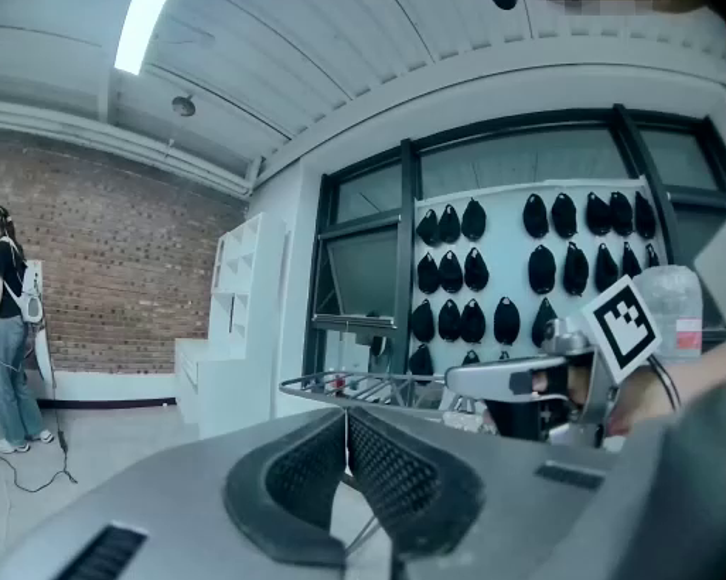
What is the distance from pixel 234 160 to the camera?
6.915ft

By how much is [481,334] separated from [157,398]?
2.946 metres

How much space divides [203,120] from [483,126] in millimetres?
2500

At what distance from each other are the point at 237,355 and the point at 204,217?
5.686 feet

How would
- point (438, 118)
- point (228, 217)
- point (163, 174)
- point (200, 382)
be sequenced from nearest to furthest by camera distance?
point (200, 382), point (438, 118), point (163, 174), point (228, 217)

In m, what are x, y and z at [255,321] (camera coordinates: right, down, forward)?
(-0.814, 0.240, 1.481)

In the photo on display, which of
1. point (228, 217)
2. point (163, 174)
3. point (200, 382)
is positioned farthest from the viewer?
point (228, 217)

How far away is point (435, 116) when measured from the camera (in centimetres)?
131.4

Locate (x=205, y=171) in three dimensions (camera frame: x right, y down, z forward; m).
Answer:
(-1.617, -1.277, 1.738)

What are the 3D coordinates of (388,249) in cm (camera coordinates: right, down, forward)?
(21.0, -33.0, 173.1)

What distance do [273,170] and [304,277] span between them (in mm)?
1355

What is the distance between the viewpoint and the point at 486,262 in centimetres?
124.6

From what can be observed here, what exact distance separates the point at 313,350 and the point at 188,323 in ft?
4.749

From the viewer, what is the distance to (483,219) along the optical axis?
123.5 cm

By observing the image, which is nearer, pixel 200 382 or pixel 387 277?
pixel 200 382

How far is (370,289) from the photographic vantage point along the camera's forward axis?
1.864m

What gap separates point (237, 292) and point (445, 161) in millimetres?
2019

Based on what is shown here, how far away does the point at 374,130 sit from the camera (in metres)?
1.516

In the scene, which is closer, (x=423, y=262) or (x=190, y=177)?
(x=423, y=262)

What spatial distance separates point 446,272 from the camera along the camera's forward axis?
4.289 feet

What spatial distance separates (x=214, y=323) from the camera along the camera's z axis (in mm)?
1989

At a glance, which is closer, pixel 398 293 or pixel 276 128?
pixel 398 293

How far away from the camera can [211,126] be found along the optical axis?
1.549 m
